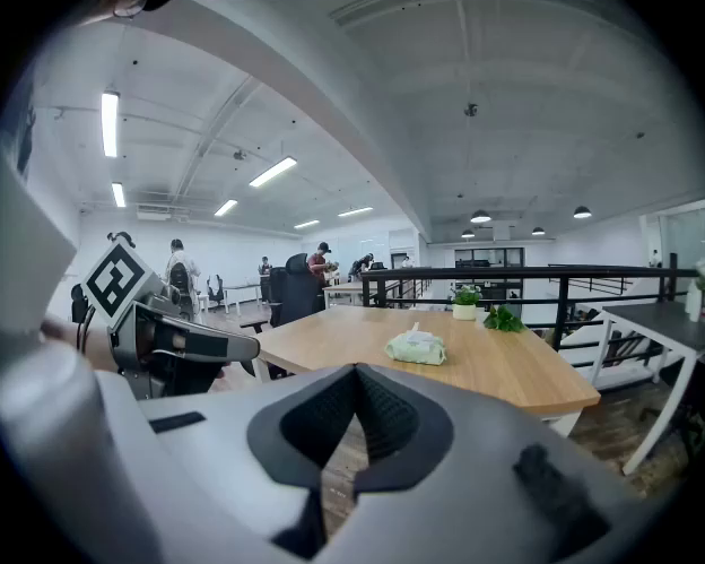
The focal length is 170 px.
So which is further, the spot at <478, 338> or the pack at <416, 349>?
The spot at <478, 338>

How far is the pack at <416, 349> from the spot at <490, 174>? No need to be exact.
4.8 meters

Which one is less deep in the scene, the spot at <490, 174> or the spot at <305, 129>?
The spot at <305, 129>

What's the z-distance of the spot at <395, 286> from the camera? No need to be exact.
2.3 meters

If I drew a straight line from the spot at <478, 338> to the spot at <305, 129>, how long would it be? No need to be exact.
3.8 meters

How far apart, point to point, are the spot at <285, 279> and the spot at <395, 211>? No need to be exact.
5.2 meters

